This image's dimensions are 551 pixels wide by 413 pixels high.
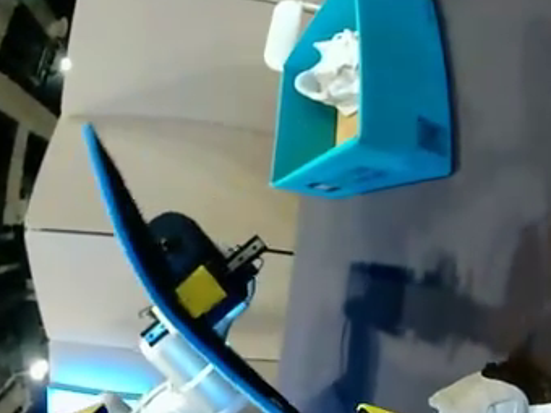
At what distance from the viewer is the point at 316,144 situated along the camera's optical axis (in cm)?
74.3

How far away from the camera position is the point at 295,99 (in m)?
0.740

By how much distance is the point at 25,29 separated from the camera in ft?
11.386

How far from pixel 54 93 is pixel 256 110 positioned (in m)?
4.235

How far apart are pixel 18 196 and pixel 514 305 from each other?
220.75 inches

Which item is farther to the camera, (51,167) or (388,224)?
(51,167)

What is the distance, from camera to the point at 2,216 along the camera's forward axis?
375.7 cm

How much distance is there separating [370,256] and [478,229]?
24.4 cm

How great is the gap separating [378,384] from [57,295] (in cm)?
176.1

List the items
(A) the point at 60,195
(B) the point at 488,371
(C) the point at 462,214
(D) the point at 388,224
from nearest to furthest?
1. (B) the point at 488,371
2. (C) the point at 462,214
3. (D) the point at 388,224
4. (A) the point at 60,195

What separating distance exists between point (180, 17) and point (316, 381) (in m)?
1.895

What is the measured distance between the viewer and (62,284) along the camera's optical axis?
1532 mm

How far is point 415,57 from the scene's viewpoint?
1.300ft

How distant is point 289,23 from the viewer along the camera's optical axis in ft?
5.612

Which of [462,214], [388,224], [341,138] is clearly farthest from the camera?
[341,138]

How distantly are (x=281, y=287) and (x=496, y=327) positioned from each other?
59.54 inches

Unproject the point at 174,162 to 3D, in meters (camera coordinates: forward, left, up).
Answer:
(1.738, 0.522, 0.244)

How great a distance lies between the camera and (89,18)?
155.6cm

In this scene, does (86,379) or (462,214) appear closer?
(462,214)

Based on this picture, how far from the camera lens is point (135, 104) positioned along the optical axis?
1.780 m

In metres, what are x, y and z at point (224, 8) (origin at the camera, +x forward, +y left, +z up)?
(1.724, 0.245, 1.164)

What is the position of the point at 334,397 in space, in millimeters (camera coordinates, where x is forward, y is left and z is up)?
(567, -122, -354)
